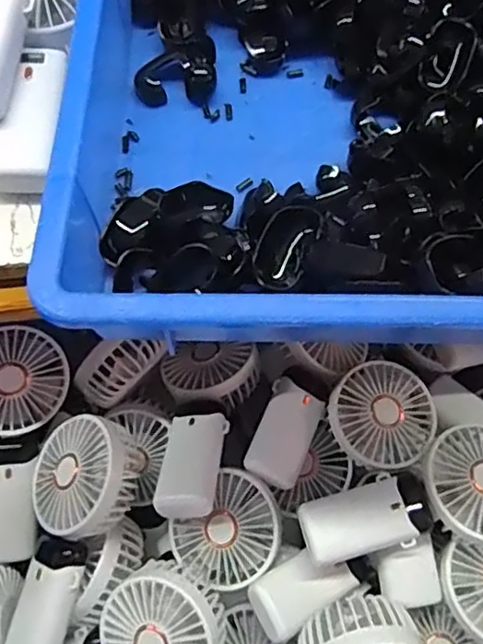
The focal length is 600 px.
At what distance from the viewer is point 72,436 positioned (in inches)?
19.46

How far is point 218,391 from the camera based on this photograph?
0.519 meters

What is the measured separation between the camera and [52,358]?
1.685 feet

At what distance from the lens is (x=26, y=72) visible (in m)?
0.351

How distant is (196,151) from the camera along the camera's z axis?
1.218ft

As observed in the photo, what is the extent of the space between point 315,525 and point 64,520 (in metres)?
0.185

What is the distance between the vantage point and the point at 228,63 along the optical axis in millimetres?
391

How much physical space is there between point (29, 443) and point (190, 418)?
13.6 centimetres

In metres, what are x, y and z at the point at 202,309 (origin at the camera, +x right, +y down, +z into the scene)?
(-0.016, -0.007, 0.258)

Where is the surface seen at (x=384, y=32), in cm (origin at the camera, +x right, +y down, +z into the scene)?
(9.1, -18.5, 36.2)

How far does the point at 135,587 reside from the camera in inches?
17.70

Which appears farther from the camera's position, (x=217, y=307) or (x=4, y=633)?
(x=4, y=633)

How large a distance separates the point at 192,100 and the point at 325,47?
0.098m

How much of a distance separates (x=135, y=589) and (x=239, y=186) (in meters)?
0.293

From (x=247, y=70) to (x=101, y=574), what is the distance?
0.385m

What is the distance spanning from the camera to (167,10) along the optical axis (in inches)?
15.37

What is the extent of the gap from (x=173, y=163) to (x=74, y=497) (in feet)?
0.859

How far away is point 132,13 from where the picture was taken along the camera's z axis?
393 mm

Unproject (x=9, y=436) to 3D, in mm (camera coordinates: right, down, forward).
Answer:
(-187, 89, 505)

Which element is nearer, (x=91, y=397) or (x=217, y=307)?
(x=217, y=307)
